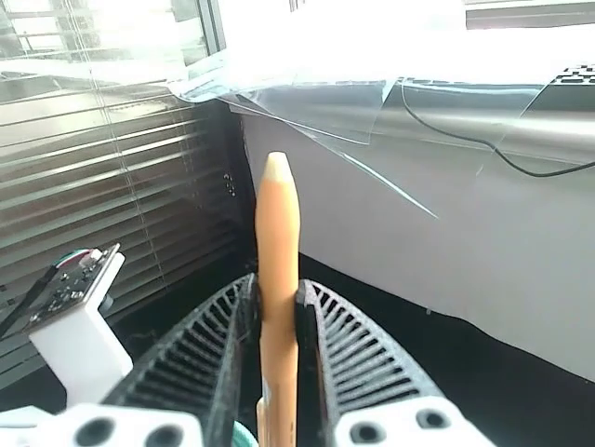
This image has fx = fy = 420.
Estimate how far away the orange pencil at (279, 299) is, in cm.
12.8
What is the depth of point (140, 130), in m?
0.699
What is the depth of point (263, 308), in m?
0.132
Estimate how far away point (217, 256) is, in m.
0.872
